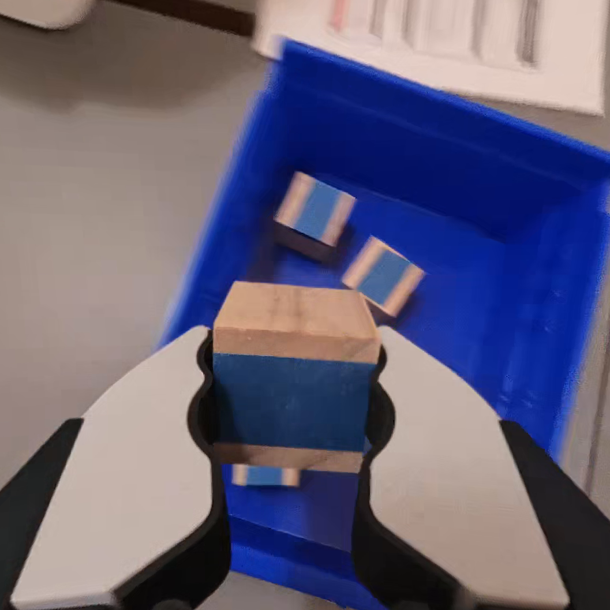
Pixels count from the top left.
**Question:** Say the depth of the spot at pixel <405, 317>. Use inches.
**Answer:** I'd estimate 13.9 in.

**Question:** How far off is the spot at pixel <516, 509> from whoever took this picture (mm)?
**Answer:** Looks like 71 mm.

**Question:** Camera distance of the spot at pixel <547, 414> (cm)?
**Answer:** Looks like 25.3 cm.

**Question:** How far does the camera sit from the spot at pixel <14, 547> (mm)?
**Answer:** Roughly 63 mm.

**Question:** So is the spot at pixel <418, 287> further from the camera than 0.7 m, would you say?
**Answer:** no

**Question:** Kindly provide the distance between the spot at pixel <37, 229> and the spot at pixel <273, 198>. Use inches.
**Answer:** About 6.8 in.

